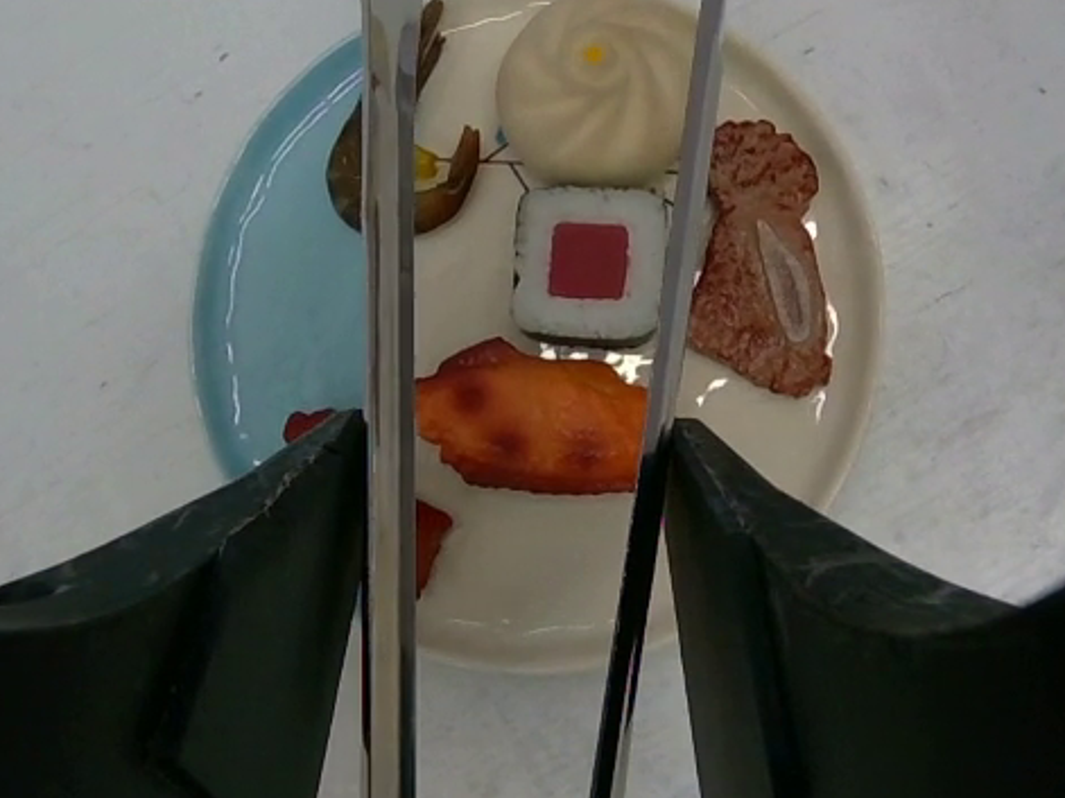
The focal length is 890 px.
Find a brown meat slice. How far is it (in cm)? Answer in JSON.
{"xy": [765, 261], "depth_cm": 25.1}
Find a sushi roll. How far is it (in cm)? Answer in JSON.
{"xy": [591, 328], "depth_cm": 24.0}
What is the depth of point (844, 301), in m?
0.254
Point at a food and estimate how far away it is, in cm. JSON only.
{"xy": [591, 263], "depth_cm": 24.2}
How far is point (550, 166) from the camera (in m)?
0.249
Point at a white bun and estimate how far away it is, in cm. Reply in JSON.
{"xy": [595, 80], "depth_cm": 23.6}
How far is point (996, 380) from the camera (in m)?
0.255
